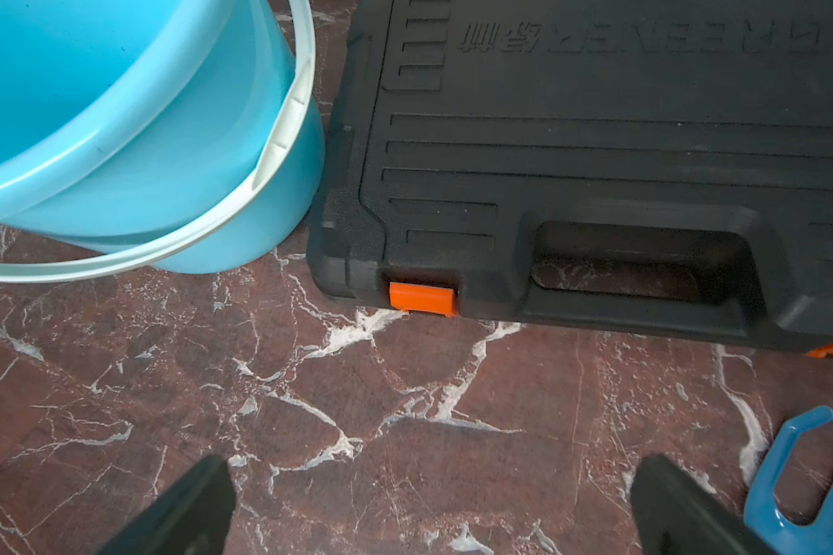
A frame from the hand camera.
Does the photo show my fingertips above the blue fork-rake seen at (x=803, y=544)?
yes
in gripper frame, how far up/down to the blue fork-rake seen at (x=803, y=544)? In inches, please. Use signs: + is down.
5.8
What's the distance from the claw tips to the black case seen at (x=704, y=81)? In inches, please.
9.7
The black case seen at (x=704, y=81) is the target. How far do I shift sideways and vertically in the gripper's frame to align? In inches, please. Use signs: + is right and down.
6.0, -2.2
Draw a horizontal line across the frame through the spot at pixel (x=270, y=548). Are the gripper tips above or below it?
above
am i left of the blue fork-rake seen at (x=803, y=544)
yes
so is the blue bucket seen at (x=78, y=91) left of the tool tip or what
yes
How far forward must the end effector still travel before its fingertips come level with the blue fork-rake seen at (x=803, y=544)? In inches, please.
2.7
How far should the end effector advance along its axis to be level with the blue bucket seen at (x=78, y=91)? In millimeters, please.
246
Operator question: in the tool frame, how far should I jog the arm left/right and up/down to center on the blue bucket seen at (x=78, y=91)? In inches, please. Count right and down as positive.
-10.0, -1.6
